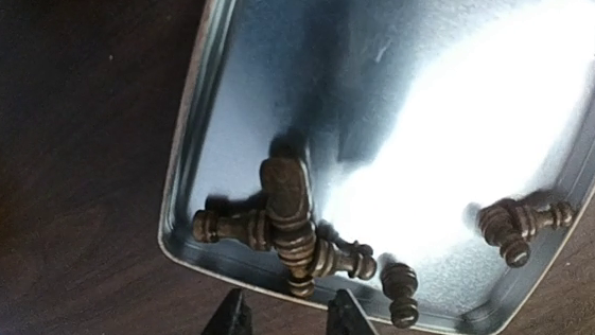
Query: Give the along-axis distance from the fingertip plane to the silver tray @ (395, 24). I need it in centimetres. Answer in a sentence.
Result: Measured along the approach axis, the fingertips are short of the silver tray @ (395, 24) by 5.7 centimetres.
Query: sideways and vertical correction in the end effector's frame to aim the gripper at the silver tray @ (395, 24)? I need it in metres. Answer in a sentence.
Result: The sideways and vertical offset from the gripper's axis to the silver tray @ (395, 24) is 0.036 metres to the right and 0.069 metres up.
